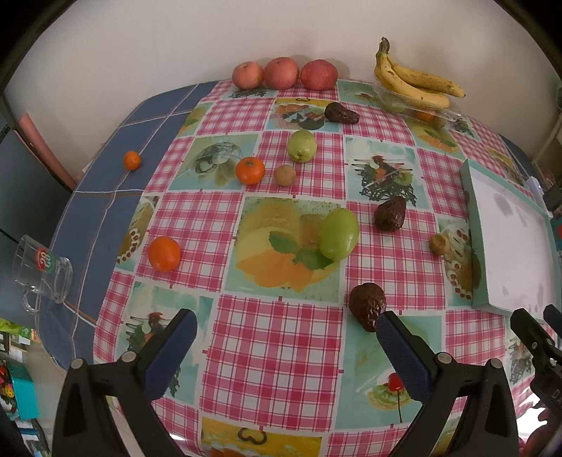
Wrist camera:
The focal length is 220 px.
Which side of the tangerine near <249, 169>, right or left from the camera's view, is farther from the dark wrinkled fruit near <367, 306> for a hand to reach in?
Left.

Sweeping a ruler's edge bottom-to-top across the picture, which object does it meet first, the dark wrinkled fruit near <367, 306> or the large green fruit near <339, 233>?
The dark wrinkled fruit.

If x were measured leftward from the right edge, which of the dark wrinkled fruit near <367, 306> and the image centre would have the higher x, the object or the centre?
The centre.

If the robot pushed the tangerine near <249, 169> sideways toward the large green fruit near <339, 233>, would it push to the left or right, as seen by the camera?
Right.

